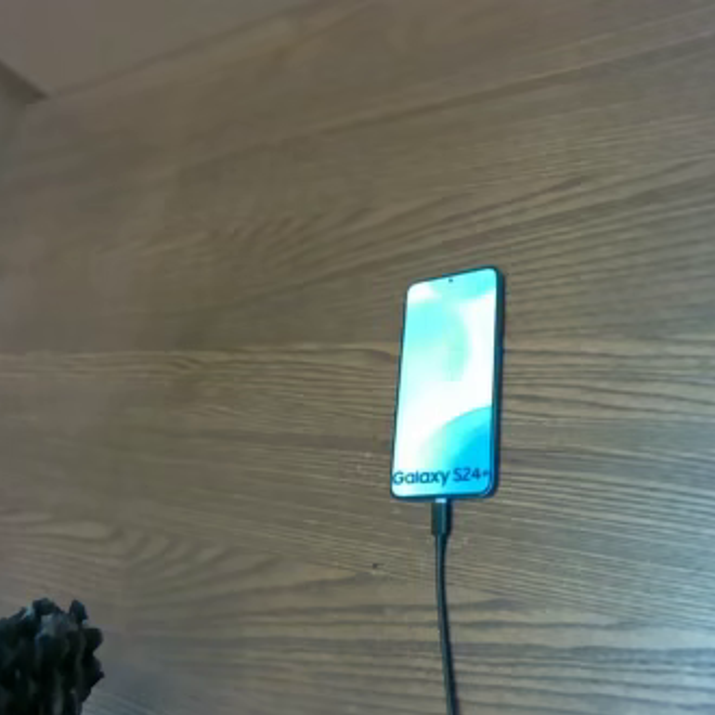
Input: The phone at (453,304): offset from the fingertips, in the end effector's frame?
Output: 1.0cm right, 8.0cm down, 39.8cm forward.
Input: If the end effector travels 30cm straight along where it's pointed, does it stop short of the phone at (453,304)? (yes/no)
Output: Yes.
